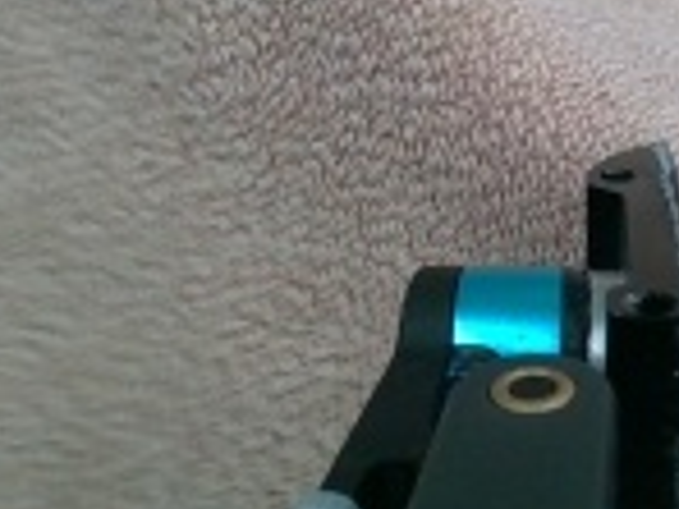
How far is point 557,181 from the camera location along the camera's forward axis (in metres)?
0.128

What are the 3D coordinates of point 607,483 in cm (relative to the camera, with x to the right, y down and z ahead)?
(1.7, 1.4, 6.1)

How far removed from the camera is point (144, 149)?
0.145 meters

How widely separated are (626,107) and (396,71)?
3.2 cm

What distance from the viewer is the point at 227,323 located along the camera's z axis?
13.2 cm

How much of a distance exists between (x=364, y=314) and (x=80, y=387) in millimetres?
34

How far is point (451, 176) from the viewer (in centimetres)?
13.3

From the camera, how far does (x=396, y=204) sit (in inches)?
5.28

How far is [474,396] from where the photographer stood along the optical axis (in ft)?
0.233

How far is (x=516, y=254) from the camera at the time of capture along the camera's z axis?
0.129 meters

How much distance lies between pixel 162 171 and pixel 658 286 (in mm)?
80

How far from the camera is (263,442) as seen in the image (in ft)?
0.401

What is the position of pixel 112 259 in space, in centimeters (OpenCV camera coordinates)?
(-2.8, 0.0, 13.9)

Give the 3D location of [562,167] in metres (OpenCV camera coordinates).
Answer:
(0.029, -0.011, 0.129)

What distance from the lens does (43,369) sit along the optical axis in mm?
133

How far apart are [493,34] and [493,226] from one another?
0.028 meters
